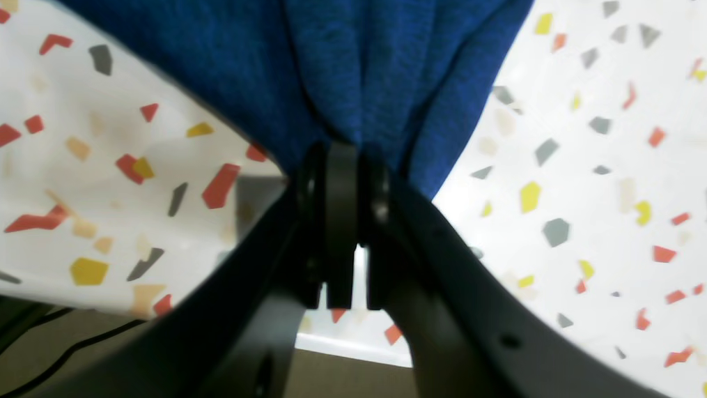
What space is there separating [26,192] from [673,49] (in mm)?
266

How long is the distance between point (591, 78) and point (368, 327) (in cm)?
14.2

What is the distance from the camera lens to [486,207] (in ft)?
0.556

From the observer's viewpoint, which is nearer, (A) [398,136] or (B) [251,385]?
(B) [251,385]

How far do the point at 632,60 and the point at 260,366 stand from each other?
0.595 ft

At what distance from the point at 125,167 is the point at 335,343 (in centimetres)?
11.3

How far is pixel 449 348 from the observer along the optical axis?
6.3 cm

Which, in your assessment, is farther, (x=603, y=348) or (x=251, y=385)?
(x=603, y=348)

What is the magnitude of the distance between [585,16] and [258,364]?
170 millimetres

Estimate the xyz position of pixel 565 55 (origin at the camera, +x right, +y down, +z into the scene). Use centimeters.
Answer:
(8.5, -5.8, 15.4)

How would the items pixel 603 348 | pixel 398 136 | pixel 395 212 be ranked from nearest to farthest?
pixel 395 212
pixel 398 136
pixel 603 348

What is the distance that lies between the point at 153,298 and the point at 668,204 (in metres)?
0.233

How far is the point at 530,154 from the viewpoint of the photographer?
16.5 centimetres

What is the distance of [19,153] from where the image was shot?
143 mm

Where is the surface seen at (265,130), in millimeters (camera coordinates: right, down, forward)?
(-32, -25, 139)

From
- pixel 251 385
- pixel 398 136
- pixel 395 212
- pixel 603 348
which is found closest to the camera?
pixel 251 385

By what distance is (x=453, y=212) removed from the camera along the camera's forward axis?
16.8 centimetres

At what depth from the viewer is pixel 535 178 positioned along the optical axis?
169mm

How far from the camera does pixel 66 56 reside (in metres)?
0.137

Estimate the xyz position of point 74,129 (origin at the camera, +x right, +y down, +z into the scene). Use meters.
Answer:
(-0.106, -0.026, 0.143)

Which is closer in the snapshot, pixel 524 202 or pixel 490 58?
pixel 490 58

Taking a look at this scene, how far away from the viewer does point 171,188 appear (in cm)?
15.3

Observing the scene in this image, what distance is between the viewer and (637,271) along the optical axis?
187mm
